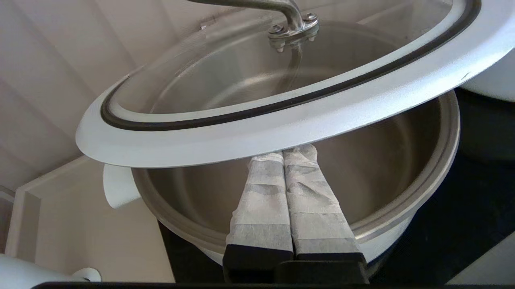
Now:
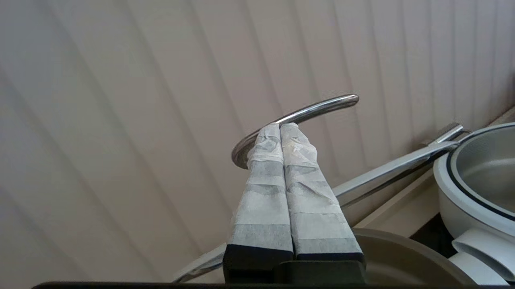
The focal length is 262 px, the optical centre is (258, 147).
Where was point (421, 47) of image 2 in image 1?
out of view
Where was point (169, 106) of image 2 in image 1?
out of view
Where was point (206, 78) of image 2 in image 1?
out of view
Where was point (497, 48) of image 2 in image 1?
out of view
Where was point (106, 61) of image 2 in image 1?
out of view
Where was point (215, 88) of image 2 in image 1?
out of view
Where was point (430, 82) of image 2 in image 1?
out of view
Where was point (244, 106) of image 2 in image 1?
out of view
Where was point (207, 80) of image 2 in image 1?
out of view
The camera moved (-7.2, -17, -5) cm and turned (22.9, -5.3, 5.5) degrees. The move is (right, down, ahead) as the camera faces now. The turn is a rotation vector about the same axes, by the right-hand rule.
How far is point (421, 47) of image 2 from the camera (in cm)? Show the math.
Match in image 1: out of view, so can't triangulate
Estimated depth ≈ 50.2 cm
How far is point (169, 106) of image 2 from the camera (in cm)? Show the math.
Match in image 1: out of view, so can't triangulate
Estimated depth ≈ 32.8 cm
